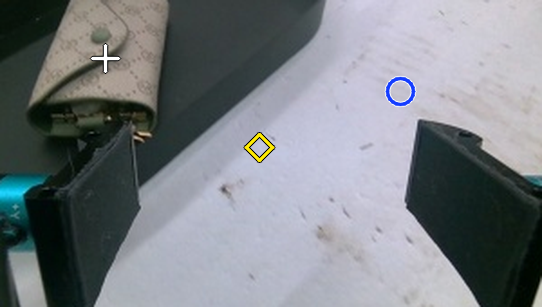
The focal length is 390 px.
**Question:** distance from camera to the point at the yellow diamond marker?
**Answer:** ~20.9 centimetres

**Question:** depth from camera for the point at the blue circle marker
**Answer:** ~24.5 centimetres

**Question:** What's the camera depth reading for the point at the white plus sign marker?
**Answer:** ~19.5 centimetres

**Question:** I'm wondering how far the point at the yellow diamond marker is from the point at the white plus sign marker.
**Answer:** ~9.2 centimetres

